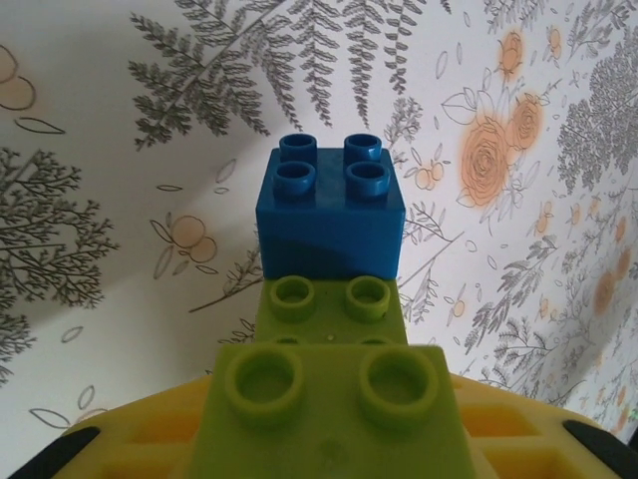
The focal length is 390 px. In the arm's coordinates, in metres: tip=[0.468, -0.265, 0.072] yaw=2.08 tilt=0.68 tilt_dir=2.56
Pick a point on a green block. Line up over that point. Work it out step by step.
Green block: at (334, 329)
Spot straight below the gripper: (245, 322)
Error right in the image ≈ -0.006 m (measured parallel to the ground, though from here the point appears right of the landing spot)
Error up in the image ≈ 0.018 m
Image right, in the arm's axes = (cos(yaw), sin(yaw)) = (cos(2.08), sin(2.08)) = (-0.487, 0.873)
Image up, in the arm's axes = (-sin(yaw), cos(yaw)) = (-0.873, -0.487)
Move = error right × image right + error up × image up = -0.006 × (-0.487, 0.873) + 0.018 × (-0.873, -0.487) = (-0.013, -0.014) m
Target = tip + move = (0.468, -0.265) + (-0.013, -0.014) = (0.455, -0.279) m
Length of the move = √((-0.013)² + (-0.014)²) = 0.019 m
Lined up already (within 0.02 m)? 0.019 < 0.02, so yes
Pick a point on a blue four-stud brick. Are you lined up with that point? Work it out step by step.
Blue four-stud brick: at (331, 215)
Spot straight below the gripper: (245, 322)
Error right in the image ≈ -0.004 m
Error up in the image ≈ 0.041 m
Image right, in the arm's axes = (cos(yaw), sin(yaw)) = (cos(2.08), sin(2.08)) = (-0.487, 0.873)
Image up, in the arm's axes = (-sin(yaw), cos(yaw)) = (-0.873, -0.487)
Move = error right × image right + error up × image up = -0.004 × (-0.487, 0.873) + 0.041 × (-0.873, -0.487) = (-0.034, -0.023) m
Target = tip + move = (0.468, -0.265) + (-0.034, -0.023) = (0.434, -0.288) m
Length of the move = √((-0.034)² + (-0.023)²) = 0.041 m
Lined up (within 0.02 m)? 0.041 ≥ 0.02, so no
